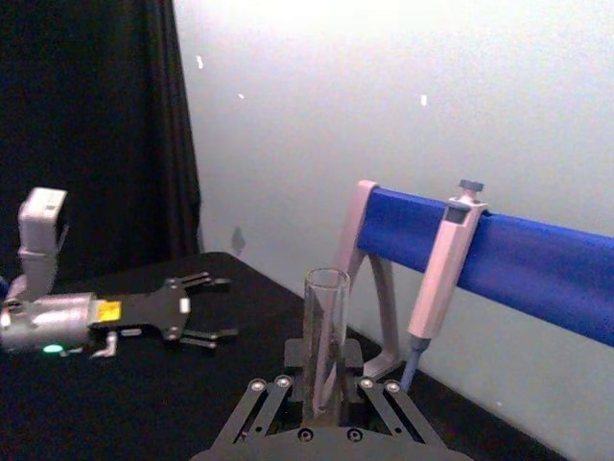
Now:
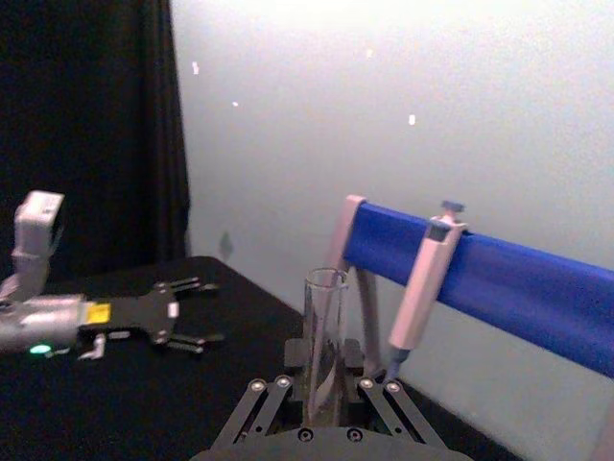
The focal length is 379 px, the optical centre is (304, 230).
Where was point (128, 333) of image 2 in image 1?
[139, 330]
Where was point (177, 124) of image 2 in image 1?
[183, 120]
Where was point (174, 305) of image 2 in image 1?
[185, 301]
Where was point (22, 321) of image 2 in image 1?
[33, 320]
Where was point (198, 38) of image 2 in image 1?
[201, 32]
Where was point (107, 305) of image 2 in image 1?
[118, 303]
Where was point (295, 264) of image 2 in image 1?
[308, 257]
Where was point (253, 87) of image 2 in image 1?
[258, 78]
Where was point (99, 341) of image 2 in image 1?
[111, 339]
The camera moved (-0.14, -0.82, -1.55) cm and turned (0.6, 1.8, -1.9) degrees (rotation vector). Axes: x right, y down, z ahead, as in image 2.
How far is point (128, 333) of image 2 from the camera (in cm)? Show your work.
Match in image 1: (139, 330)
Lens distortion: small
With the camera's turn undone = (139, 330) rotated by (-0.6, -1.8, 1.9) degrees = (121, 330)
Parallax in x = 121 - 128 = -7 px, too small to triangulate
Estimated depth ≈ 40.9 cm
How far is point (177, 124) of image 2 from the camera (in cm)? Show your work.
Match in image 1: (183, 120)
Lens distortion: small
With the camera's turn undone = (183, 120) rotated by (-0.6, -1.8, 1.9) degrees = (174, 119)
Parallax in y = 119 - 124 = -5 px, too small to triangulate
Estimated depth ≈ 96.9 cm
